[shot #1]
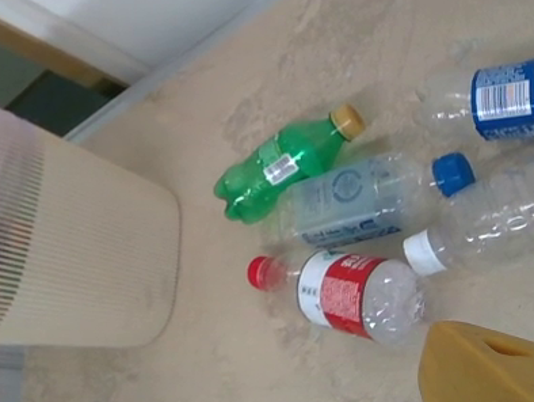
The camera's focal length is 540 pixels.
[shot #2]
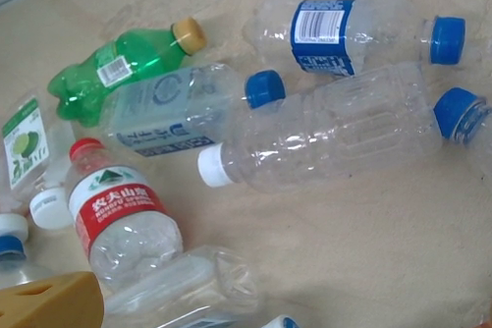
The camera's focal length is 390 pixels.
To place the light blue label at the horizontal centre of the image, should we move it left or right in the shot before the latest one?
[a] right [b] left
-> [b] left
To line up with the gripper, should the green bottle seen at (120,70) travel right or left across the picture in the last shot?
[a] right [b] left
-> [a] right
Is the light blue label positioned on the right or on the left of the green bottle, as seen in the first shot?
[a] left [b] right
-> [b] right
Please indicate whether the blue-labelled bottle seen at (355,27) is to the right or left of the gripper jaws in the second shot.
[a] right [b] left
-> [a] right
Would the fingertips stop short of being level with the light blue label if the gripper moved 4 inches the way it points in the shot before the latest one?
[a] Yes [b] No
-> [a] Yes
